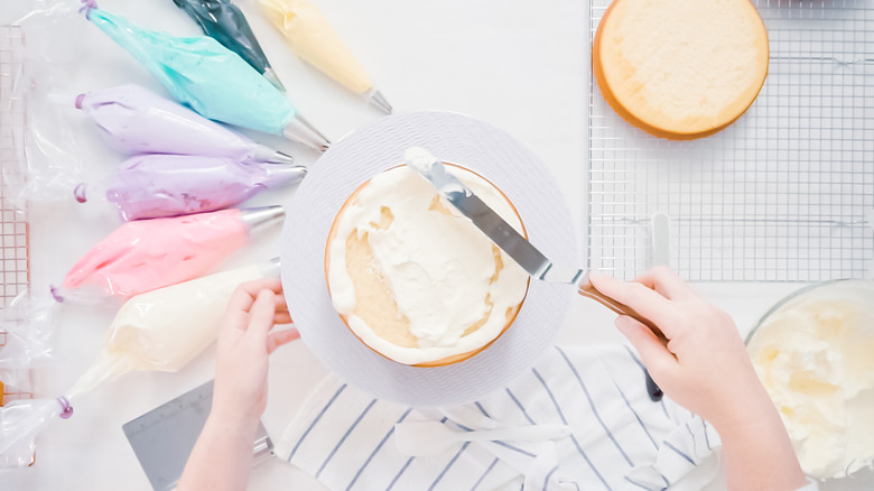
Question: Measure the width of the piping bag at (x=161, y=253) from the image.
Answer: 0.068 meters

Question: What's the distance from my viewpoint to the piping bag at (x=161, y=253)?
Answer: 0.830 meters

